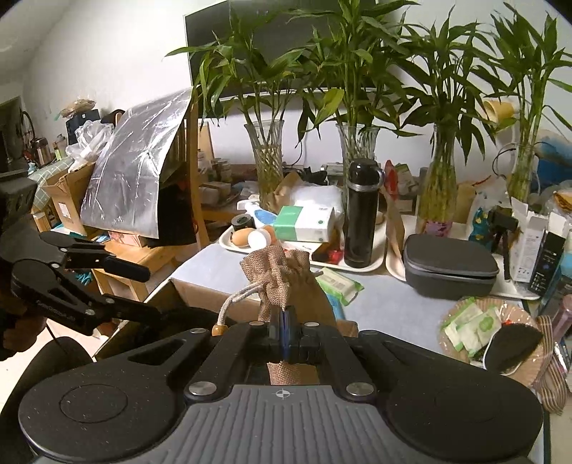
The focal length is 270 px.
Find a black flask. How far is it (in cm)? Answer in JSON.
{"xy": [366, 176], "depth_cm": 48.0}
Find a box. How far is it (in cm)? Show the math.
Pixel: (296, 223)
Edge pixels: (274, 222), (333, 225)
Apparent size = sqrt((333 - 274)**2 + (225 - 222)**2) = 59 px
Actual size ~ 14.1 cm
Distance from the camera = focal length * actual size / apparent size = 270 * 14.1 / 59 = 64.5 cm
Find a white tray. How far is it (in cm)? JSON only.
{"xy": [503, 289], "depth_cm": 45.8}
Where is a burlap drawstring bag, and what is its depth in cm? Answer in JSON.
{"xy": [282, 279], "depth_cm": 14.6}
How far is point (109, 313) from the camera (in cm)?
17.2
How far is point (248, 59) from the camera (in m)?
0.553
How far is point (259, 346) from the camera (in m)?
0.097
